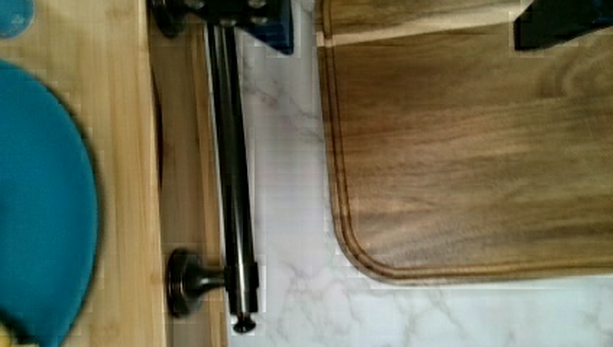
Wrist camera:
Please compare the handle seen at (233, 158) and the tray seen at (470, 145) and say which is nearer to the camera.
handle
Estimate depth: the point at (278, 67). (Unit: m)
0.440
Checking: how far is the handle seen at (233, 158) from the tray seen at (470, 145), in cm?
20.7
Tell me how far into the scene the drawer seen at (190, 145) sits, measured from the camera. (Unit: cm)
38.8
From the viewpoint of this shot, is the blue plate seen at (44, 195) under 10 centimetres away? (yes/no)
no
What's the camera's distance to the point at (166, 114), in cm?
34.6
